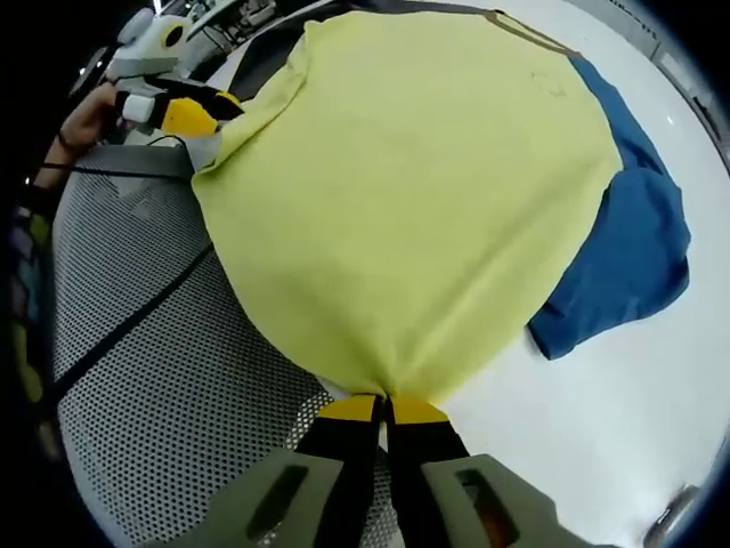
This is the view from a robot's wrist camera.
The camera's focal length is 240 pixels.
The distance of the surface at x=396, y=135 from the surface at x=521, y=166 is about 3 inches.
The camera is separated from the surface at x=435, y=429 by 3 inches.
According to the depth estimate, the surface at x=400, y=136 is 5 inches from the camera.
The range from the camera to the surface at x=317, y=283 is 5 inches.
